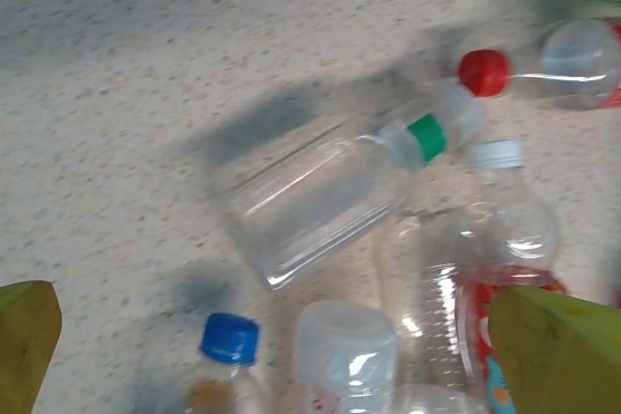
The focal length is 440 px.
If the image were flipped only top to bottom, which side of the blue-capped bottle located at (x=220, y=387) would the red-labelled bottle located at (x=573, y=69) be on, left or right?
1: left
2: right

2

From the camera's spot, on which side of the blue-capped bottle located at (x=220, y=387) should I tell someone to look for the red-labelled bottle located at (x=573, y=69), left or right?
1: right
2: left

1

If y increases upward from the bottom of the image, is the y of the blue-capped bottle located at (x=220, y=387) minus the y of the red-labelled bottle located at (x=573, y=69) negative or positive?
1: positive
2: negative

2

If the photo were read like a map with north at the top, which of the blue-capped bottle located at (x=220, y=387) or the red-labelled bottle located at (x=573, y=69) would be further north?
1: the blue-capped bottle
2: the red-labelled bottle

2

